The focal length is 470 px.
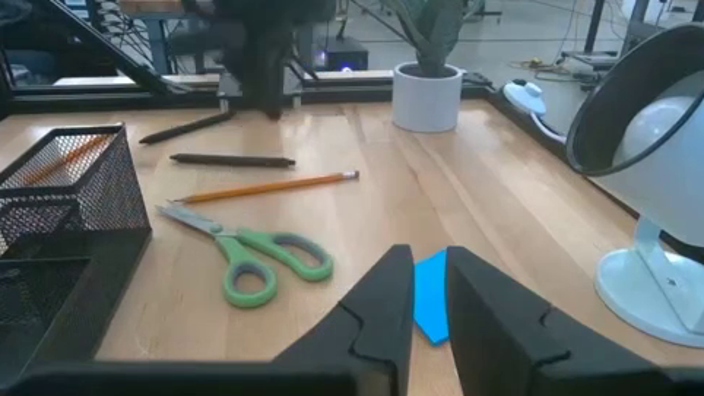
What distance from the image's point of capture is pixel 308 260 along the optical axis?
1.285 ft

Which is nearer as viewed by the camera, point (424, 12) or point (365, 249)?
point (365, 249)

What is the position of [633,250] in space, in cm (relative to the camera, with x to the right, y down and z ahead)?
(23.6, 4.4, 38.0)

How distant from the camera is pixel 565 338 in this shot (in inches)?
2.57

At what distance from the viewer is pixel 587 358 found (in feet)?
0.19

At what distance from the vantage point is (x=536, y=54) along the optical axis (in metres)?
3.53

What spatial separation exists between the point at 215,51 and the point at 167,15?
120.0 centimetres

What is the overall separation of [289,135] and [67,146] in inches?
12.63

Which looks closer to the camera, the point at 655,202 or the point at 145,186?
the point at 655,202

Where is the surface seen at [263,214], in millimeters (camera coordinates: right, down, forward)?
(-83, 15, 459)

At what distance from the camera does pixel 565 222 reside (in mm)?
441

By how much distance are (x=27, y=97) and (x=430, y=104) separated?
1.900ft

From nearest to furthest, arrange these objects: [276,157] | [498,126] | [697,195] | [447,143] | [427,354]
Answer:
[697,195], [427,354], [276,157], [447,143], [498,126]

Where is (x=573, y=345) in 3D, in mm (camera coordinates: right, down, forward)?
(30, 20, 63)

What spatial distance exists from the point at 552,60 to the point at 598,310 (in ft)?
11.73

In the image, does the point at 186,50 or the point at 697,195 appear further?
the point at 186,50

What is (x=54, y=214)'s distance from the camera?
1.047 ft

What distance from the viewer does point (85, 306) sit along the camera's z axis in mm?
291

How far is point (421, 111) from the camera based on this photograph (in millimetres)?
634

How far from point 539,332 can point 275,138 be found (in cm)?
58.5

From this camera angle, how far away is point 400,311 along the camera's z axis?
7.4cm

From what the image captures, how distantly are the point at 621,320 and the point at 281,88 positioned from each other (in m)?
0.35

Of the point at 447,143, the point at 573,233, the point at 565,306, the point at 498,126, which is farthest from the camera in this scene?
the point at 498,126
